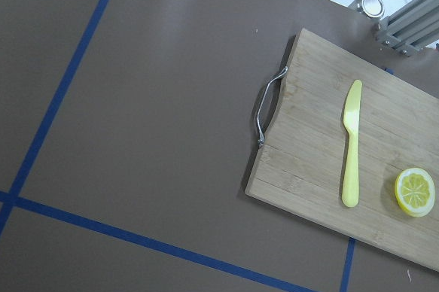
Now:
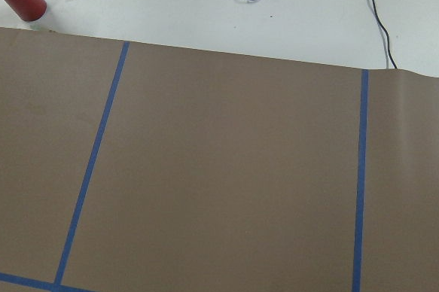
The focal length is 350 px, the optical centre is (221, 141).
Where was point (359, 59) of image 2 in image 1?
out of view
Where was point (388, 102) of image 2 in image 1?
out of view
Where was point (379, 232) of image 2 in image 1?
[93, 85]
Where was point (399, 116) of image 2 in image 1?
out of view
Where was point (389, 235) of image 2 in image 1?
[104, 91]
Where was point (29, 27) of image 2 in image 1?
out of view
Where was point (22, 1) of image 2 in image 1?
out of view
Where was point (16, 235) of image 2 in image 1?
out of view
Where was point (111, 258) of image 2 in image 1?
out of view
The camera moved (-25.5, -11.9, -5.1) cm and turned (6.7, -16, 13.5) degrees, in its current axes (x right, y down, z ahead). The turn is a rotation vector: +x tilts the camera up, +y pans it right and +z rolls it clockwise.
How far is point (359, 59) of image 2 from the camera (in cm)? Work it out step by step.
In image 1: out of view, so can't triangulate
Depth by eye ≈ 68.7 cm
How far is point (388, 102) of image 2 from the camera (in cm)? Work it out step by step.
In image 1: out of view, so can't triangulate
Depth by eye ≈ 54.3 cm
